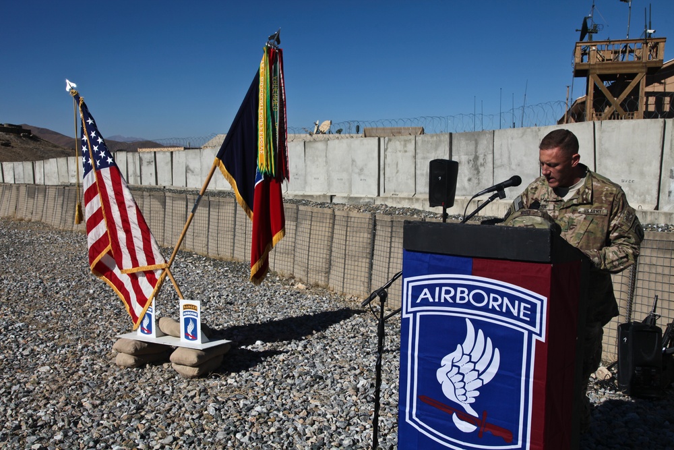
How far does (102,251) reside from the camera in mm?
5852

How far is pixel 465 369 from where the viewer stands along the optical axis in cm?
224

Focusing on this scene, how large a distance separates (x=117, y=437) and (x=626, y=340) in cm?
426

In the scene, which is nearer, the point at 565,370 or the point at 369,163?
the point at 565,370

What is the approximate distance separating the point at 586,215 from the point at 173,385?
13.0 feet

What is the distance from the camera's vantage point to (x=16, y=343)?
6312 millimetres

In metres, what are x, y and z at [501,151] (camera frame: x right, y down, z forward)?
(3.59, -1.61, 11.07)

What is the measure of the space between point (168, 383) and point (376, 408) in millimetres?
2824

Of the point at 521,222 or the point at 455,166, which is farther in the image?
the point at 455,166

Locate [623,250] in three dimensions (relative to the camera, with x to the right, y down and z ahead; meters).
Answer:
(1.57, 0.14, 2.78)

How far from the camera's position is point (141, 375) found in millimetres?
5230

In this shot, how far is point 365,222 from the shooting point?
316 inches

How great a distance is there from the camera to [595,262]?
2730 millimetres

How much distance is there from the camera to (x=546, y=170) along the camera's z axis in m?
3.02

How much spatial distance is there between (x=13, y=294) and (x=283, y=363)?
20.2ft

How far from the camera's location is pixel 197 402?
4496mm

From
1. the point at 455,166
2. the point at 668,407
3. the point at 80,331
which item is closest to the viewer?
the point at 455,166

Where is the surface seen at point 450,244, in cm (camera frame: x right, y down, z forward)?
(50, 9, 222)

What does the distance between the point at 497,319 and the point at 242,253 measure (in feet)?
30.6

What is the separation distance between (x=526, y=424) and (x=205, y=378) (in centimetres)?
370

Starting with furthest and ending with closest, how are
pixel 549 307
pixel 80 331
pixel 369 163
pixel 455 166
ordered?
pixel 369 163 → pixel 80 331 → pixel 455 166 → pixel 549 307

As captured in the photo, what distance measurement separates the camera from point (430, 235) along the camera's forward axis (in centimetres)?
230

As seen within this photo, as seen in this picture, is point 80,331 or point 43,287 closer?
point 80,331
